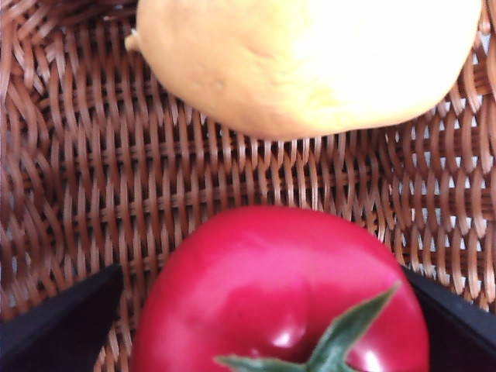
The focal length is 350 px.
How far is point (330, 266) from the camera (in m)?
0.079
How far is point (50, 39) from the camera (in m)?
0.127
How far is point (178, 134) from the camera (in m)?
0.139
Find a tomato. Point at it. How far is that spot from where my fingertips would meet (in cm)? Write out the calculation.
Where the fingertips would meet: pixel (256, 271), depth ≈ 12.3 cm
Tomato: pixel (279, 295), depth ≈ 7.5 cm
Forward = object depth - fingertip depth = 7.5 - 12.3 = -4.8 cm
Right of the fingertips ≈ 0.4 cm
Down from the fingertips ≈ -0.6 cm
Distance = √(forward² + right² + down²) = √((-4.8)² + 0.4² + (-0.6)²) = 4.9 cm
